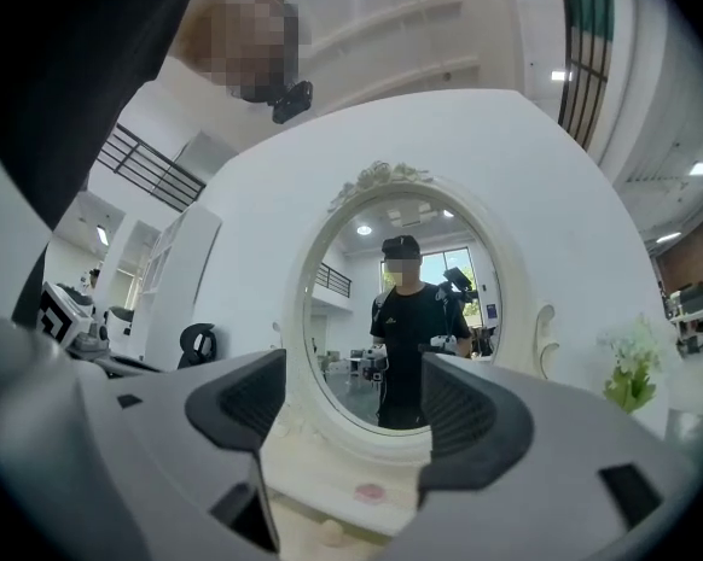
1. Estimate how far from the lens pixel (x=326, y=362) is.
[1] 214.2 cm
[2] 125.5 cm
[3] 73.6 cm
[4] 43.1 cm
4
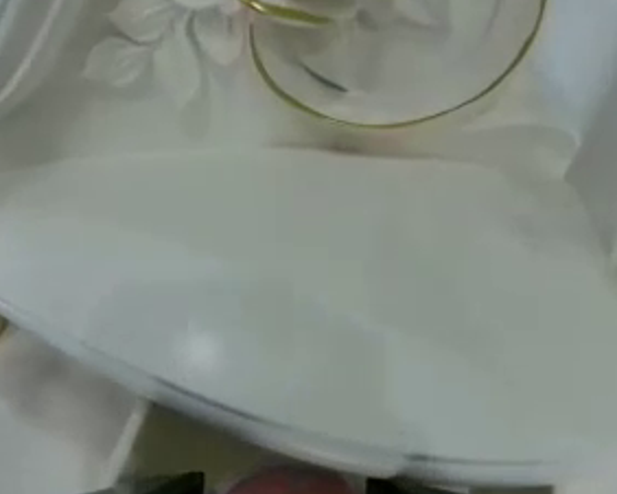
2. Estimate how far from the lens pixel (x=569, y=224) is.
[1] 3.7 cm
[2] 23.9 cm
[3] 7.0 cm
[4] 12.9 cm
4
